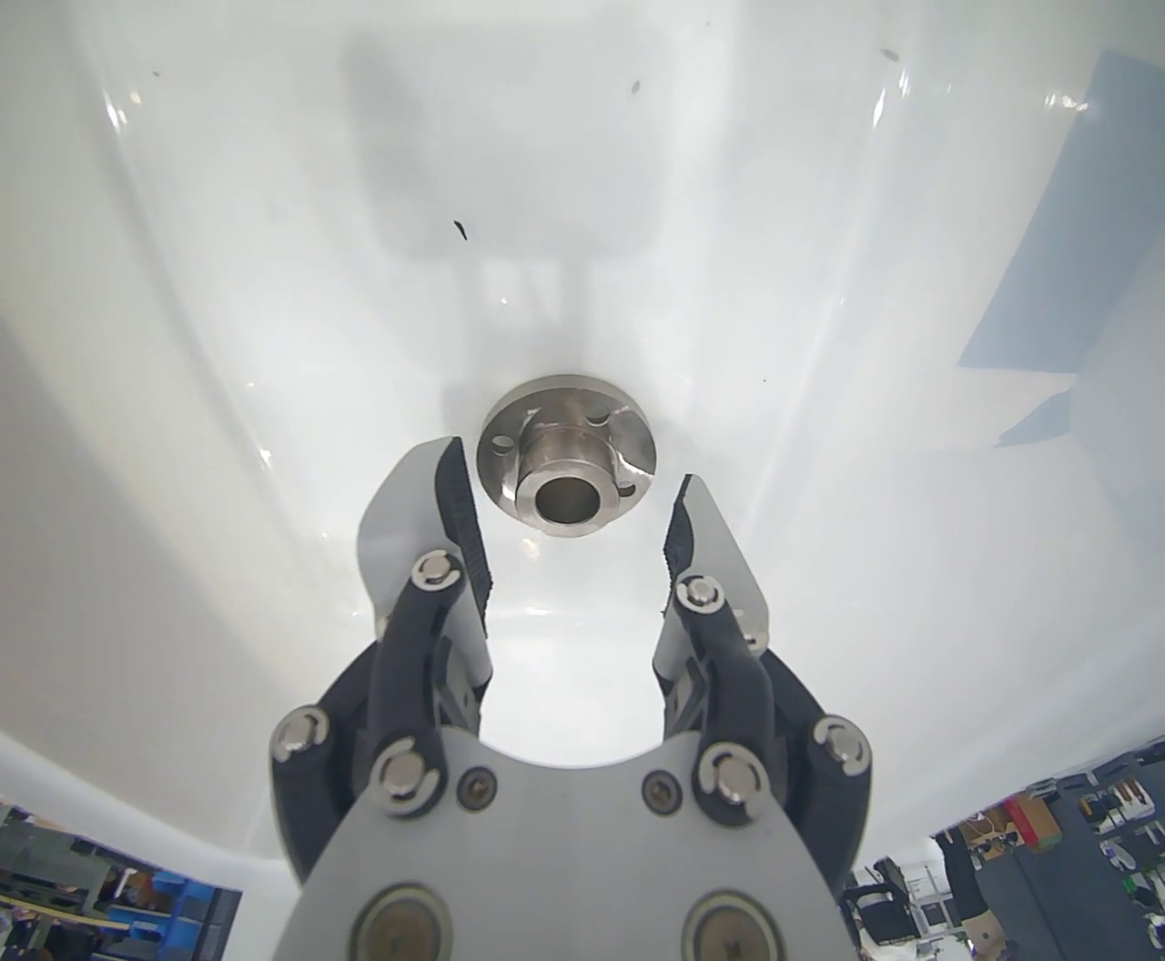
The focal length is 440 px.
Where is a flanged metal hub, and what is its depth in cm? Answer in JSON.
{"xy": [567, 457], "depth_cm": 12.3}
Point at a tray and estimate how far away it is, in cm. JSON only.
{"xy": [271, 273], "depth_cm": 10.6}
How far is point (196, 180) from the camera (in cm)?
9.2
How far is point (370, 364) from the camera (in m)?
0.123
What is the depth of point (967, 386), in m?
0.133
